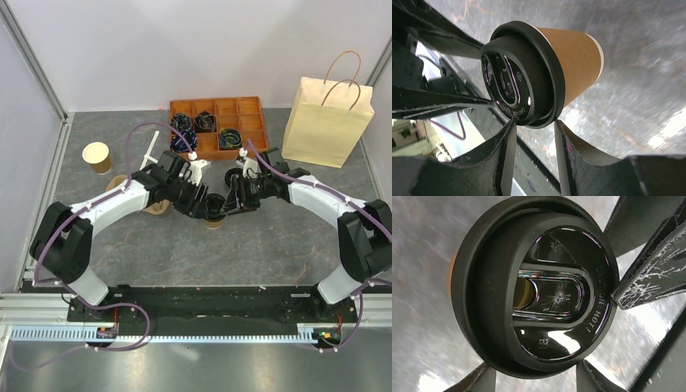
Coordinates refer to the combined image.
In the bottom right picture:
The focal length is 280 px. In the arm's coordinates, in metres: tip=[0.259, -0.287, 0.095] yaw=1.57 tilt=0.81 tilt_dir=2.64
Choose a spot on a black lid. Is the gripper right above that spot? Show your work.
Black lid: pixel (534, 295)
Going straight down, the gripper lands at: (535, 366)
Offset right in the picture ≈ -0.008 m
Offset up in the picture ≈ 0.040 m
Picture right, in the arm's axes = (cos(yaw), sin(yaw)) = (cos(1.57), sin(1.57)) = (0.001, 1.000)
Picture up, in the arm's axes = (-sin(yaw), cos(yaw)) = (-1.000, 0.001)
Move = offset right × picture right + offset up × picture up = -0.008 × (0.001, 1.000) + 0.040 × (-1.000, 0.001) = (-0.040, -0.008) m
New position = tip + move = (0.259, -0.287) + (-0.040, -0.008) = (0.219, -0.295) m
Distance to move = √((-0.040)² + (-0.008)²) = 0.041 m
Lined up (within 0.02 m)? 0.041 ≥ 0.02, so no
